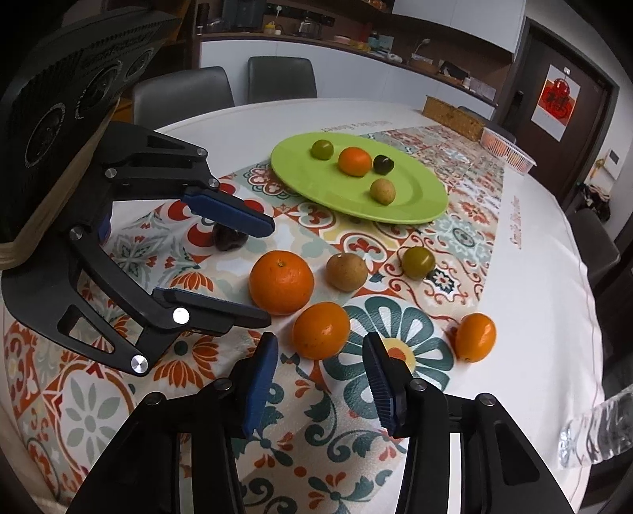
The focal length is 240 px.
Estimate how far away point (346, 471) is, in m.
0.098
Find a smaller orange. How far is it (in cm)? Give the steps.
Pixel: (321, 330)
Edges: (309, 359), (332, 302)
Apparent span = sqrt((332 - 309)**2 + (359 - 302)**2) = 61 px
Actual span ~ 3.4 cm
Depth = focal length * actual span / apparent span = 240 * 3.4 / 61 = 13.4 cm
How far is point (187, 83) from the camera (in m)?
0.566
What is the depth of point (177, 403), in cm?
6.3
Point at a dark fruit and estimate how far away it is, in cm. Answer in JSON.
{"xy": [230, 239], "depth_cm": 17.1}
